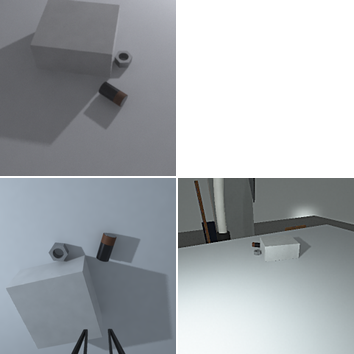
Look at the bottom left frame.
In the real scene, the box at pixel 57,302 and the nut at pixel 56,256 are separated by 9.1 cm, point to point.
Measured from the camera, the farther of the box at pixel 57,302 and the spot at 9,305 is the spot at 9,305.
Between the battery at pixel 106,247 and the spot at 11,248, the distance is 18.9 cm.
